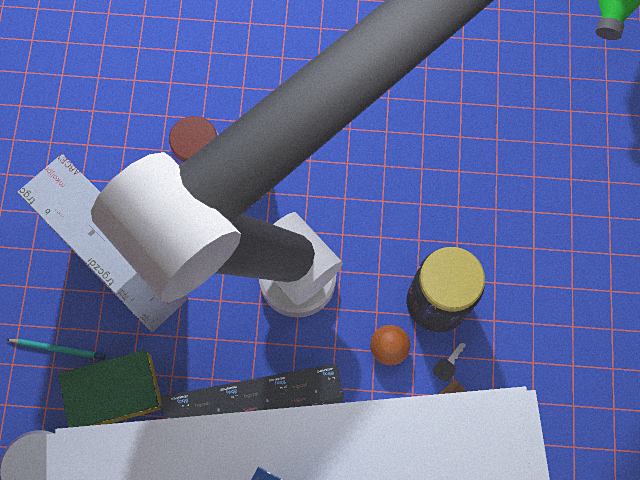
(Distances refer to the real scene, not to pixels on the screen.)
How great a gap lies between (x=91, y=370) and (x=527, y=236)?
557mm

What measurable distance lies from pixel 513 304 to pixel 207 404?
1.299 ft

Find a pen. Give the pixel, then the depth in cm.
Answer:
[58, 348], 105.8 cm

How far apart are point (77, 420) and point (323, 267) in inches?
13.18

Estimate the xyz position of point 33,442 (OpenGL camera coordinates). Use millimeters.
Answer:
(-325, -230, -1000)

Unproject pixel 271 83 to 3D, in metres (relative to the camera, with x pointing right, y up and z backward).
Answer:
(-0.064, 0.208, -1.169)

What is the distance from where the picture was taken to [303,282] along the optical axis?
95.4 cm

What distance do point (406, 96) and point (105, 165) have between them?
40.3 centimetres

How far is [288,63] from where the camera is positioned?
117.8cm

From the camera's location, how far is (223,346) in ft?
3.51

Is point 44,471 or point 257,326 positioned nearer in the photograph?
point 44,471

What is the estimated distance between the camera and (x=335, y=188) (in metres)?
1.13

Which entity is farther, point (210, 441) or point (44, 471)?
point (44, 471)

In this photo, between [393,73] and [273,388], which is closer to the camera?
[393,73]

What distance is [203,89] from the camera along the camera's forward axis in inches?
45.88

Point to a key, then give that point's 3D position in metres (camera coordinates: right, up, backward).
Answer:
(447, 365), at (0.154, -0.151, -1.062)

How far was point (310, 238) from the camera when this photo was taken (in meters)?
0.97

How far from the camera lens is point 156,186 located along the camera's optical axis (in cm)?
59.3

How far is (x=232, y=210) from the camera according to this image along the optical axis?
0.62 metres
